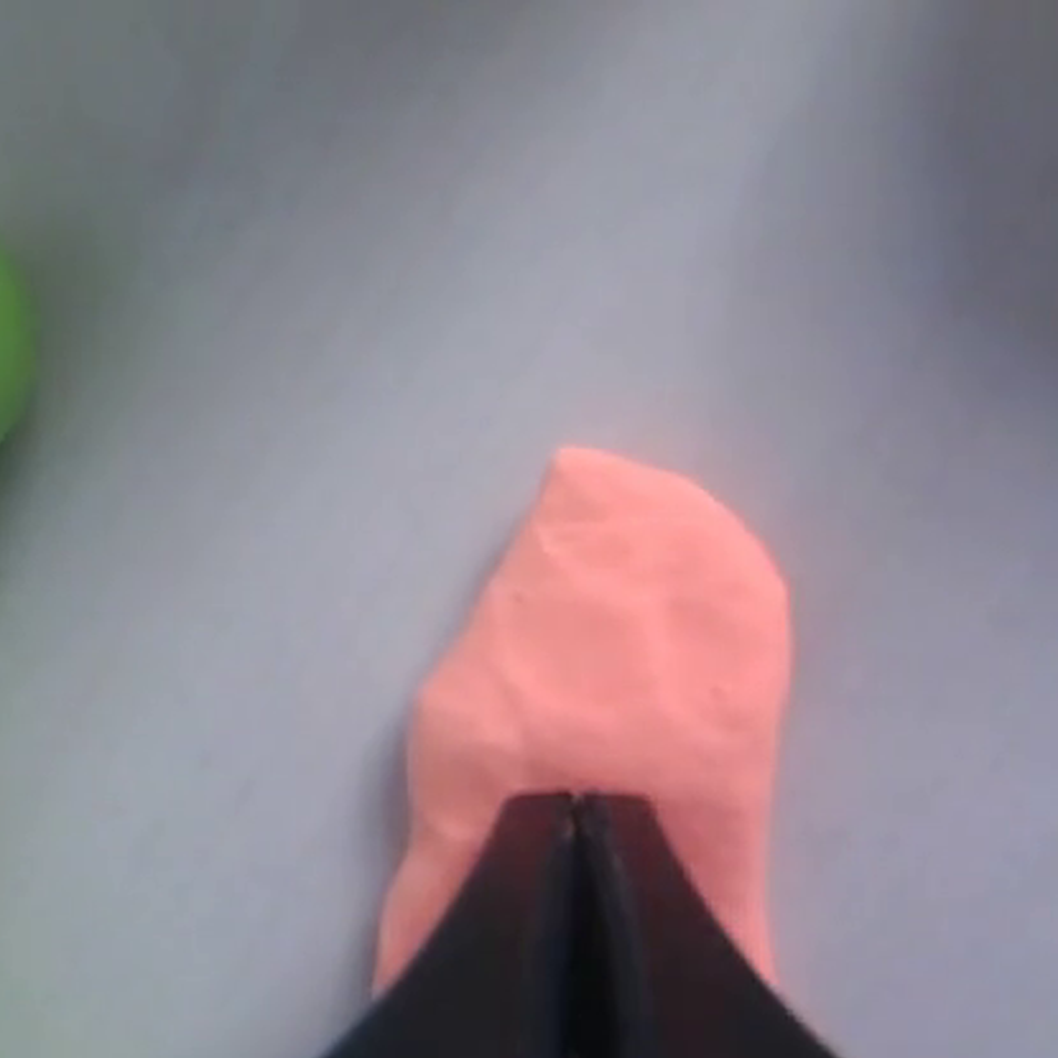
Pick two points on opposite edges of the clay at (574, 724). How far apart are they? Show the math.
Real size ≈ 3.5 cm
Edges: (415, 714), (776, 737)
Apparent size = sqrt((776 - 415)^2 + (737 - 714)^2) = 362 px
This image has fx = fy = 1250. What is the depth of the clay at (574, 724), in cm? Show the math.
Distance from the camera = focal length * real size / apparent size = 1250 * 3.5 / 362 = 12.1 cm
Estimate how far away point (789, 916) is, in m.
0.13
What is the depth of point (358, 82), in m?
0.12
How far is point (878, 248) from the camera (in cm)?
11.9
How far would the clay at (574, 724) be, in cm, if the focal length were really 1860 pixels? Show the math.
Distance from the camera = focal length * real size / apparent size = 1860 * 3.5 / 362 = 18.0 cm
